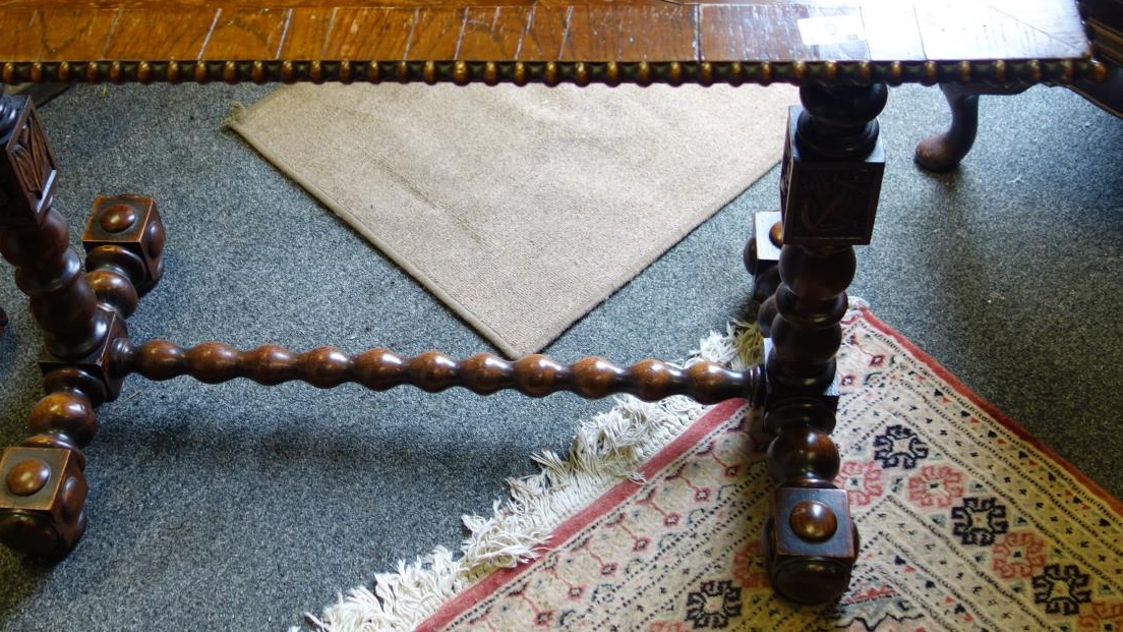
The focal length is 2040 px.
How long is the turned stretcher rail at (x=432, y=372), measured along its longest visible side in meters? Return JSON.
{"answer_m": 0.55}
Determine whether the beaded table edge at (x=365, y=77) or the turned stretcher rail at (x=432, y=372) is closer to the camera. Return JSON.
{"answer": "beaded table edge"}
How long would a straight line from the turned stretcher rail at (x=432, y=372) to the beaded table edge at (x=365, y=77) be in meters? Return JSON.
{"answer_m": 0.45}
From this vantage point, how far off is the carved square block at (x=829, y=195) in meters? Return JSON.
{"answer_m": 1.52}
